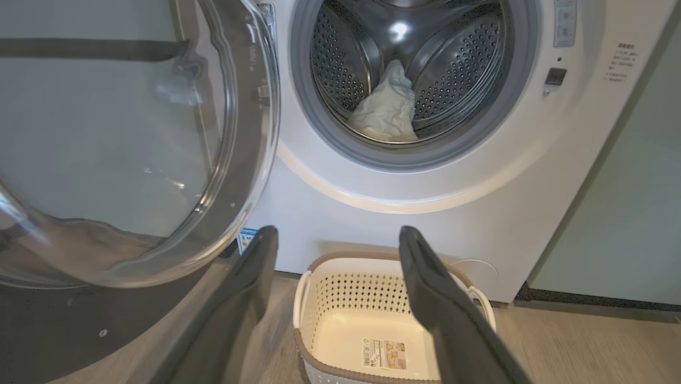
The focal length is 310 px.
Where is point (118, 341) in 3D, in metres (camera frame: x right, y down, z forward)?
(-0.226, 0.152, 0.308)

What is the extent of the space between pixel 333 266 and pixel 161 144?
385 mm

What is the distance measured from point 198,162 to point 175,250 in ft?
0.379

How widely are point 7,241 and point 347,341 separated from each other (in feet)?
1.813

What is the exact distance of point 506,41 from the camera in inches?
16.36

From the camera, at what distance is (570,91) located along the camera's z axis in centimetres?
42.0

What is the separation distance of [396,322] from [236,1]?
617 mm

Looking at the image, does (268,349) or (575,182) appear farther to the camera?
(268,349)

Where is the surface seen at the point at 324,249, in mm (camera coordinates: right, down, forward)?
(-33, 122, 660)

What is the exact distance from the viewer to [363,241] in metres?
0.628

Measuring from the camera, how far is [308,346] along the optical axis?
1.791ft

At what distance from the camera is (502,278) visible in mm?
627

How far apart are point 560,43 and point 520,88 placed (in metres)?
0.069

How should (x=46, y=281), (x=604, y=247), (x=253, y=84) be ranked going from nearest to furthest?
(x=46, y=281) < (x=253, y=84) < (x=604, y=247)

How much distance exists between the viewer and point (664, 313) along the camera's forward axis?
655 mm

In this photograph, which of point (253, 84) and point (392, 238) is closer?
point (253, 84)

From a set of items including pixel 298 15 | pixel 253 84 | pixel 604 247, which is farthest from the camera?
pixel 604 247

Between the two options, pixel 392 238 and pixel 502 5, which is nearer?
pixel 502 5

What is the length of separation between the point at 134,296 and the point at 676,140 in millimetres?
722

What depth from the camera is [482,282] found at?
64.4cm

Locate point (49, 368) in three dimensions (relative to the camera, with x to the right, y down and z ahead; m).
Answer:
(-0.237, 0.144, 0.239)

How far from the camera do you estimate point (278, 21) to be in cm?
42.7

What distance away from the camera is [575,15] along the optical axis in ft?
1.215
